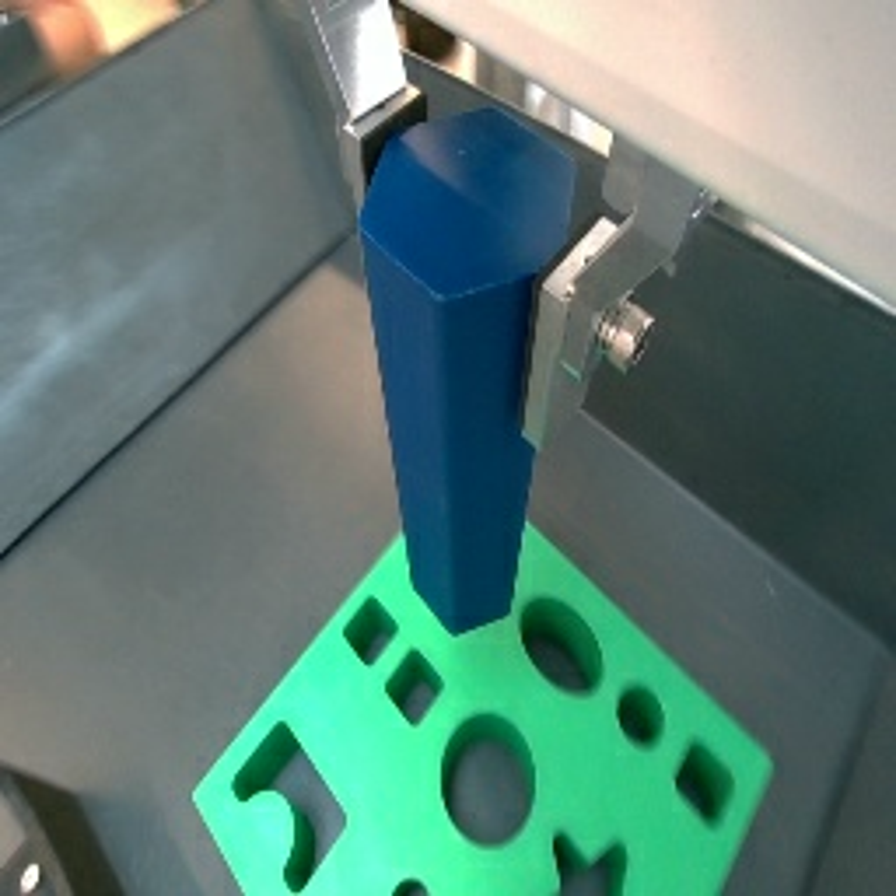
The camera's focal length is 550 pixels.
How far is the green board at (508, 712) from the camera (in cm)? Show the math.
True size ~ 27.2 cm
Edge pixels: (257, 712), (722, 712)
Size in the image = 722 - 257 = 465 px
Depth = focal length * true size / size in the image = 550 * 27.2 / 465 = 32.2 cm
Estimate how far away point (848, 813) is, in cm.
32.7
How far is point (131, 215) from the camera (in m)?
0.453
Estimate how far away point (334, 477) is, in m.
0.462
